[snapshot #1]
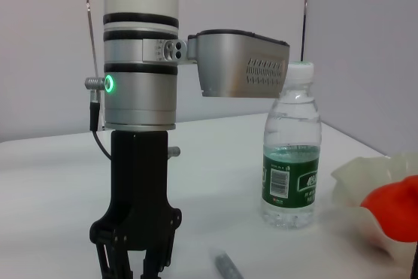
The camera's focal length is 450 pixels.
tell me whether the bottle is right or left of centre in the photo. right
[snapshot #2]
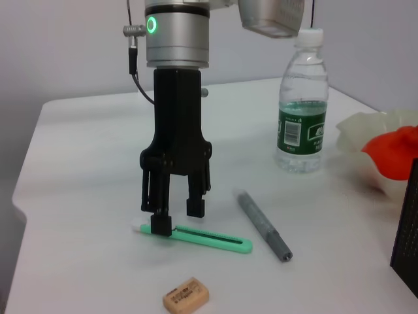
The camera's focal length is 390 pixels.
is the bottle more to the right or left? right
